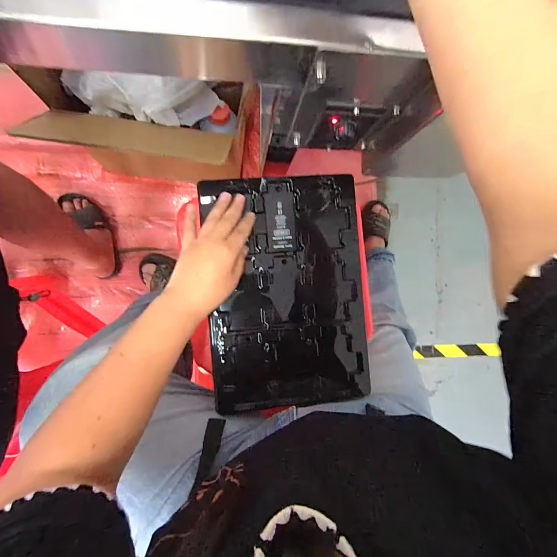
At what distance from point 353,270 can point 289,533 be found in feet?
1.09

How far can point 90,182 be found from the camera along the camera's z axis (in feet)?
2.78

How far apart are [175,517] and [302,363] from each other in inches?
9.62

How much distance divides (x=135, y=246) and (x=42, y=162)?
322mm

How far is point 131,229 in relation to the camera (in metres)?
0.90

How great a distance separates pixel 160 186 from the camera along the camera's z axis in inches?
35.26

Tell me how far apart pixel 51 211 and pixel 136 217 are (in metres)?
0.26

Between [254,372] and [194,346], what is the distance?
0.11 meters

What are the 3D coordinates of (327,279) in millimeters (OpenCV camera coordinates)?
(73, 1, 454)

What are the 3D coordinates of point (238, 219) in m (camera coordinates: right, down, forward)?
(-0.051, -0.075, 0.389)

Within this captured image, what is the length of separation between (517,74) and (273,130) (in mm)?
356

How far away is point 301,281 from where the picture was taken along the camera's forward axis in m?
0.45

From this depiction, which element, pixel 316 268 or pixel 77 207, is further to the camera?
pixel 77 207

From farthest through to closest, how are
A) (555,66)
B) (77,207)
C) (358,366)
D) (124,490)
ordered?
(77,207) → (358,366) → (124,490) → (555,66)

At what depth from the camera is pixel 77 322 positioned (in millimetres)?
777

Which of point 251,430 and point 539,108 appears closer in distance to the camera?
point 539,108

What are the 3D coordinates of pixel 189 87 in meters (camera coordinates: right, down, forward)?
(-0.172, -0.372, 0.592)

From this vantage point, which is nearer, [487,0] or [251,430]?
[487,0]

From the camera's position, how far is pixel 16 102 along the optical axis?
3.344 ft

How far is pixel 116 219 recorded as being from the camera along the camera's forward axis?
88.1cm

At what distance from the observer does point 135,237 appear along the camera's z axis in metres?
0.91

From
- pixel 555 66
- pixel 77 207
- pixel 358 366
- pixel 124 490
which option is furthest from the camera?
pixel 77 207

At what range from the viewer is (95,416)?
246mm
